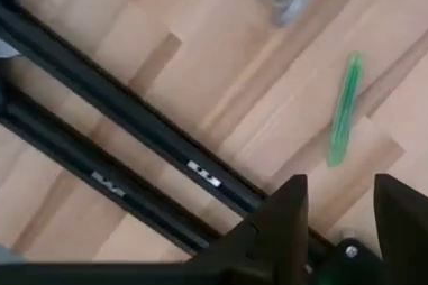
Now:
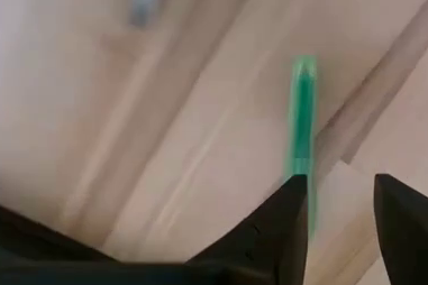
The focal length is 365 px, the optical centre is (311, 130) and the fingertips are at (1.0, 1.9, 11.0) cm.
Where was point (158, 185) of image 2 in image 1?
[258, 117]
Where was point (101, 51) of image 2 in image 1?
[248, 35]
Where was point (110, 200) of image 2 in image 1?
[228, 122]
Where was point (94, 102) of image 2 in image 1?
[236, 63]
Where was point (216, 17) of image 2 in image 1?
[316, 25]
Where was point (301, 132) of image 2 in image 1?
[347, 97]
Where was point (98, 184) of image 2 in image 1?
[224, 112]
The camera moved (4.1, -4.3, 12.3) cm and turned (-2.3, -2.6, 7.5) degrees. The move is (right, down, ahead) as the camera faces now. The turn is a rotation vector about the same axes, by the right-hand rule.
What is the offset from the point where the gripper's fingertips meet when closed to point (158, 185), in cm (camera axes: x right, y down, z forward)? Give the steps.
Same point in image 1: (258, 117)
Lens distortion: small
With the camera's turn undone = (258, 117) rotated by (2.3, 2.6, -7.5) degrees = (272, 108)
Parallax in x = 272 - 158 = 114 px
Pixels from centre = 272 - 311 = -39 px
Depth = (focal length × move right - pixels from centre × move ahead) / parallax = (365 × 4.1 - (-39) × 12.3) / 114 = (1496.5 - (-479.7)) / 114 = 1976.2 / 114 = 17.3 cm
Right of the camera = (x - centre x) × depth / focal length = (158 - 311) × 17.3 / 365 = -7.3 cm
Down from the camera = (y - centre y) × depth / focal length = (185 - 130) × 17.3 / 365 = 2.6 cm
Offset = (right, down, depth) - fingertips = (-7.3, 2.6, 17.3) - (1.0, 1.9, 11.0) = (-8.3, 0.7, 6.3) cm
Is that point where the fingertips would close? no
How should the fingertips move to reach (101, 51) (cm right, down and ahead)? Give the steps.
Same point in image 1: (248, 35)
Lens distortion: small
With the camera's turn undone = (248, 35) rotated by (2.3, 2.6, -7.5) degrees = (251, 28)
Parallax in x = 251 - 101 = 150 px
Pixels from centre = 251 - 311 = -60 px
Depth = (focal length × move right - pixels from centre × move ahead) / parallax = (365 × 4.1 - (-60) × 12.3) / 150 = (1496.5 - (-738)) / 150 = 2234.5 / 150 = 14.9 cm
Right of the camera = (x - centre x) × depth / focal length = (101 - 311) × 14.9 / 365 = -8.6 cm
Down from the camera = (y - centre y) × depth / focal length = (51 - 130) × 14.9 / 365 = -3.2 cm
Offset = (right, down, depth) - fingertips = (-8.6, -3.2, 14.9) - (1.0, 1.9, 11.0) = (-9.6, -5.1, 3.9) cm
Is that point where the fingertips would close? no
